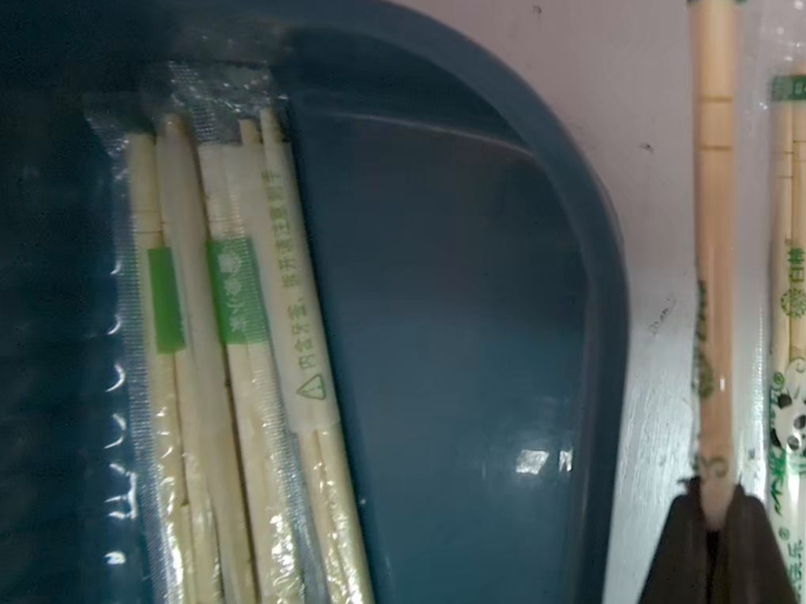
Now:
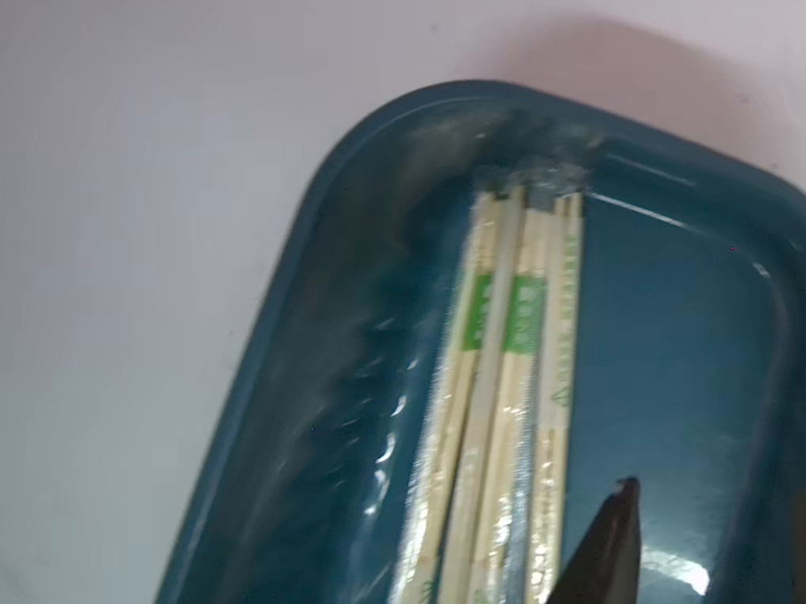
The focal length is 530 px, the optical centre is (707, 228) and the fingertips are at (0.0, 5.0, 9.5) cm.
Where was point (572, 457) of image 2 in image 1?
[355, 457]
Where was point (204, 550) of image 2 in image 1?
out of view
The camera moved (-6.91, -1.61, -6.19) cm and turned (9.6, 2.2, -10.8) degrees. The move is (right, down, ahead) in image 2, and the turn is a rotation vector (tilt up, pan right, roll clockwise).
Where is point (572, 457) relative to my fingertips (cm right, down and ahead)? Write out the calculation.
Same point in image 1: (355, 457)
Lens distortion: small
With the camera's turn undone = (355, 457) rotated by (-9.6, -2.2, 10.8) degrees = (243, 496)
Parallax in x = 243 - 572 = -329 px
Pixels from centre = 243 - 707 = -464 px
Depth = (focal length × move right - pixels from centre × move ahead) / parallax = (530 × (-6.91) - (-464) × (-6.19)) / (-329) = (-3662.3 - 2872.16) / (-329) = -6534.46 / (-329) = 19.9 cm
Right of the camera ≈ -5.1 cm
Down from the camera ≈ 8.0 cm
Offset = (right, down, depth) - fingertips = (-5.1, 8.0, 19.9) - (0.0, 5.0, 9.5) = (-5.1, 3.0, 10.4) cm
Between the fingers? no
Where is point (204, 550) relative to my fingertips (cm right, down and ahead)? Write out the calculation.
Same point in image 1: out of view, so can't triangulate
Estimated depth ≈ 13.3 cm
Right of the camera ≈ -12.7 cm
Down from the camera ≈ 7.6 cm
Offset = (right, down, depth) - fingertips = (-12.7, 7.6, 13.3) - (0.0, 5.0, 9.5) = (-12.7, 2.6, 3.8) cm
Between the fingers? no
